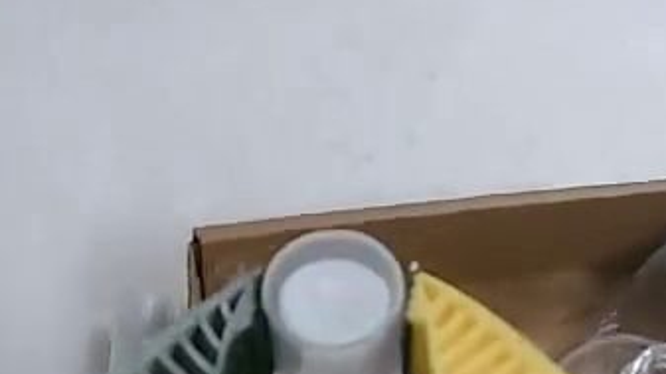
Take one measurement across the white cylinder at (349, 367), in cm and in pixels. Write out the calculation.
True size ≈ 1.8 cm
Opposite edges: (276, 372), (402, 365)
Size in pixels = √((402 − 276)² + (372 − 365)²) = 126 px
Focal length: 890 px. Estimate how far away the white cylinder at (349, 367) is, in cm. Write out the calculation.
Distance = focal length × true size ÷ size in pixels = 890 × 1.8 ÷ 126 = 12.7 cm
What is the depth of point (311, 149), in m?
0.314
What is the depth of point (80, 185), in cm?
29.6
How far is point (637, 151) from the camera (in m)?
0.334
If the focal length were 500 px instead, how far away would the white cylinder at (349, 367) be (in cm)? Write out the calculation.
Distance = focal length × true size ÷ size in pixels = 500 × 1.8 ÷ 126 = 7.1 cm
